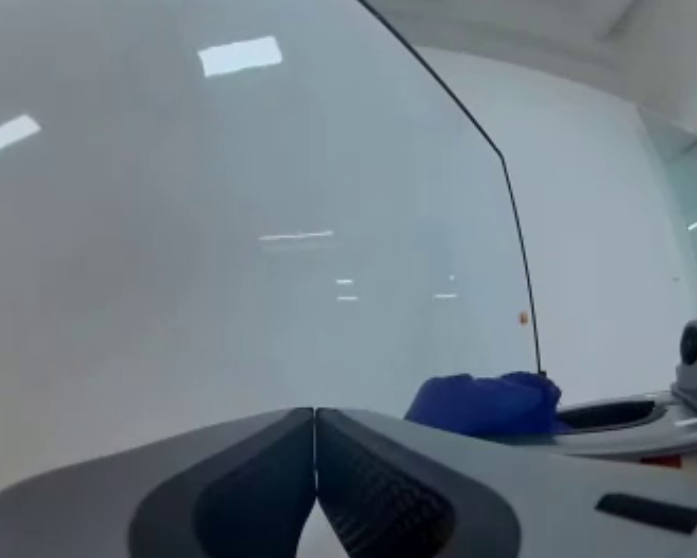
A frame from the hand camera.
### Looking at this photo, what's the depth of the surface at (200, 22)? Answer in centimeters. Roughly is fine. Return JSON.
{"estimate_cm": 18}

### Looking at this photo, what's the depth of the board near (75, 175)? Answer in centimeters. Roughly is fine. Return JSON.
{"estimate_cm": 12}

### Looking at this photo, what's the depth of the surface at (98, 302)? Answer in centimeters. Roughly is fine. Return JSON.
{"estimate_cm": 13}

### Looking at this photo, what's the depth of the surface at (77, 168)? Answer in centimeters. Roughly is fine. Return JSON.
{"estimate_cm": 12}

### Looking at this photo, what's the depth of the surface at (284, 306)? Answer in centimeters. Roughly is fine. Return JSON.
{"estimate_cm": 21}

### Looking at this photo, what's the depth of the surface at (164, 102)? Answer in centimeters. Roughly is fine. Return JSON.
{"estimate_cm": 16}

